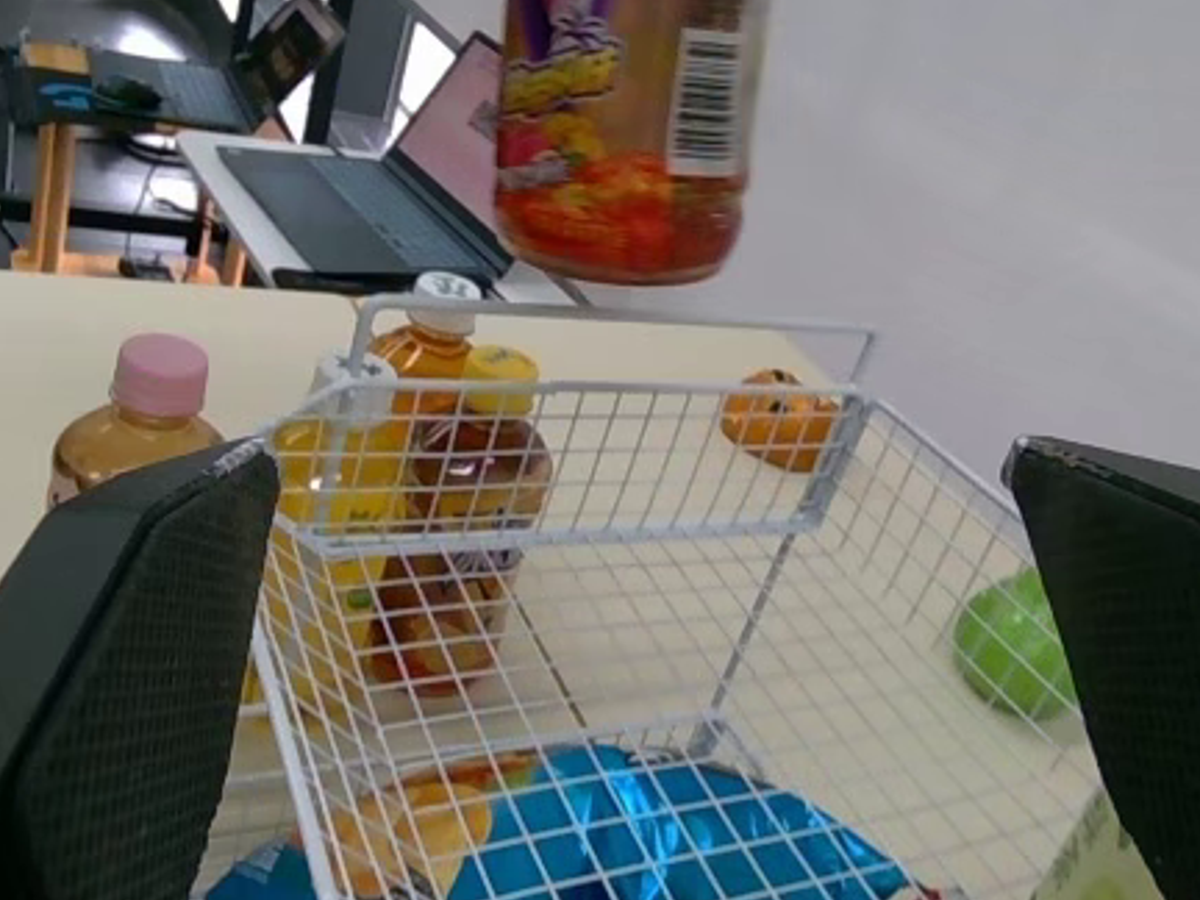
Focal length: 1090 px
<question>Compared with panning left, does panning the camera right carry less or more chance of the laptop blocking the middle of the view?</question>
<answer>less</answer>
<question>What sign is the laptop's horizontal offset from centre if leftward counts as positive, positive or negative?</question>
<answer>positive</answer>
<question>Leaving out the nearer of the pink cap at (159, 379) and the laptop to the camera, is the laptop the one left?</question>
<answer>yes</answer>
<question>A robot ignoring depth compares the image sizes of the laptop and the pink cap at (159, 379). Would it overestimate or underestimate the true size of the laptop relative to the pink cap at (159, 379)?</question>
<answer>underestimate</answer>
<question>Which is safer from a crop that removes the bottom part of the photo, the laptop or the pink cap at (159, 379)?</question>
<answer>the laptop</answer>
